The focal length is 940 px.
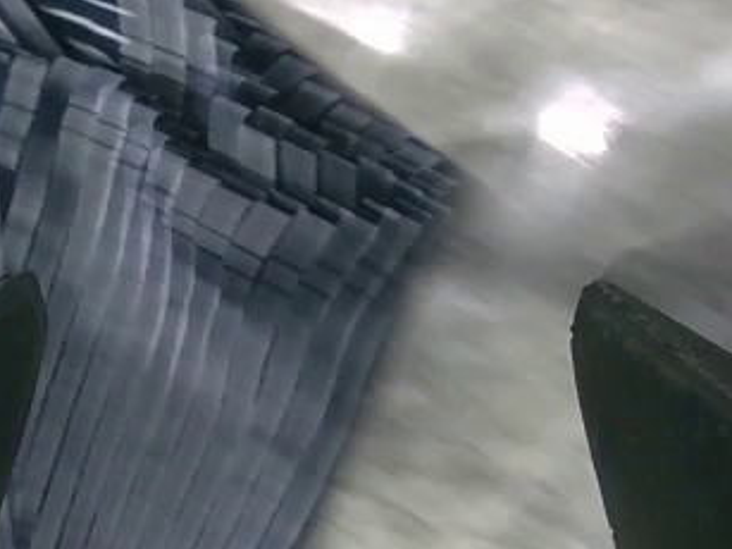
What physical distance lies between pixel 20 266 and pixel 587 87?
131 mm

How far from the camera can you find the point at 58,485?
0.765 feet

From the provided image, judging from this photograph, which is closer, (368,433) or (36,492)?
(368,433)

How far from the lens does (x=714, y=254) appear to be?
0.459 feet

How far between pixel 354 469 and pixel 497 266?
0.196ft

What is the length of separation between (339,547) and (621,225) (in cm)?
10.1

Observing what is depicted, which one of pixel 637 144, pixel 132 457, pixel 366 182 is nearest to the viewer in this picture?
pixel 637 144

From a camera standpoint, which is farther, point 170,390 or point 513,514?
point 170,390

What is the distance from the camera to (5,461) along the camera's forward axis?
5.35 inches

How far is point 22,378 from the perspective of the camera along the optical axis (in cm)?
14.3

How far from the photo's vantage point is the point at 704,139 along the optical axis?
0.133 meters

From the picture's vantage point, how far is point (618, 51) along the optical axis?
0.437ft

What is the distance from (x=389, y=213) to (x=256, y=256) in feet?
0.096

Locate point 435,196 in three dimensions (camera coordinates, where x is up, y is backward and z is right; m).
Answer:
(0.013, -0.157, 0.011)

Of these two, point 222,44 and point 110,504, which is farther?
point 110,504

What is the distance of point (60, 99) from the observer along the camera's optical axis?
179 millimetres

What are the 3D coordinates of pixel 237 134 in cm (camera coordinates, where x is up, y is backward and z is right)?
(2.5, -16.6, -2.3)

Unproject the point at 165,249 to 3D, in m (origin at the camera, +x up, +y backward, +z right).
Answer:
(0.005, -0.184, -0.040)

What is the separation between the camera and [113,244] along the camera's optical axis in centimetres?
19.1

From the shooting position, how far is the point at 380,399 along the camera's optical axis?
0.183m

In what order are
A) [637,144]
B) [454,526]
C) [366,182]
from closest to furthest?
[637,144] < [366,182] < [454,526]

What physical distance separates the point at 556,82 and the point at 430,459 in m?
0.079

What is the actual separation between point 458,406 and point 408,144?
50 mm
